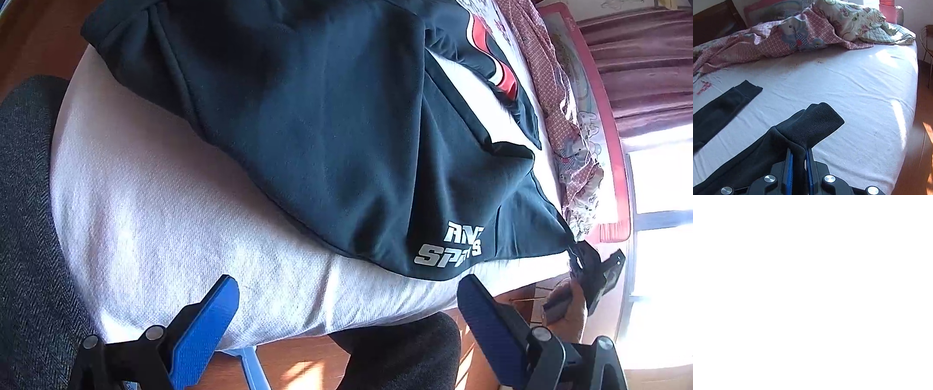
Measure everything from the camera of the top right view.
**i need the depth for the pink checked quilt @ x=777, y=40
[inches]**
Maybe 20.2 inches.

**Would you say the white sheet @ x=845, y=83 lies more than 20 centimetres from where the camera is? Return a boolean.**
true

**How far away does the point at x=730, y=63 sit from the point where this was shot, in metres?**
Looks like 0.656 metres.

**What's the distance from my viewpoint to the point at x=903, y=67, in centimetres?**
It's about 38.2 centimetres away.

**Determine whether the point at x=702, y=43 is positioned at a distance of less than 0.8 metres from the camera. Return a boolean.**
false

